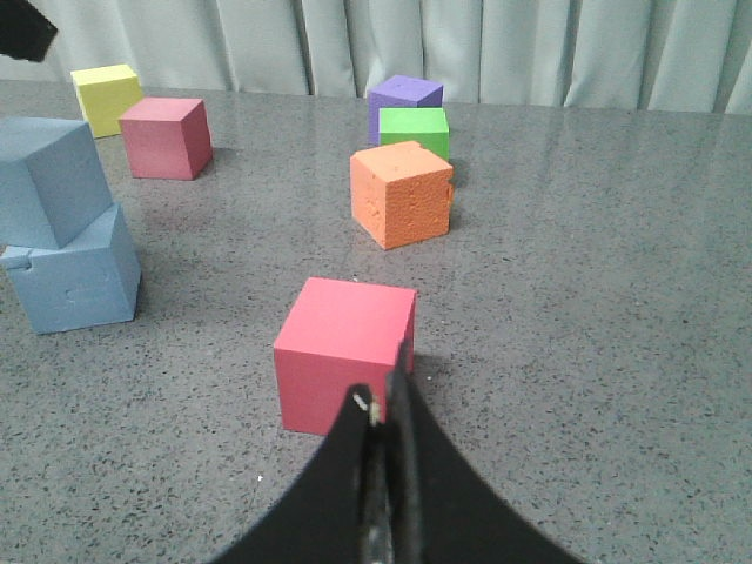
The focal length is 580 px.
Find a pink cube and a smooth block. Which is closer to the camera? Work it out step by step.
Pink cube: pixel (166, 129), depth ≈ 53.9 cm
Smooth block: pixel (53, 182), depth ≈ 34.4 cm
Depths: 34.4 < 53.9
Closer: smooth block
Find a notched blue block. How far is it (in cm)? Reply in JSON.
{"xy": [82, 284], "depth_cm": 36.8}
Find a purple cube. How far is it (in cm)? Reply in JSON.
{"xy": [401, 91], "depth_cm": 60.0}
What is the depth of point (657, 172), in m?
0.577
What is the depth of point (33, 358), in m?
0.363
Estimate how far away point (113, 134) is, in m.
0.663
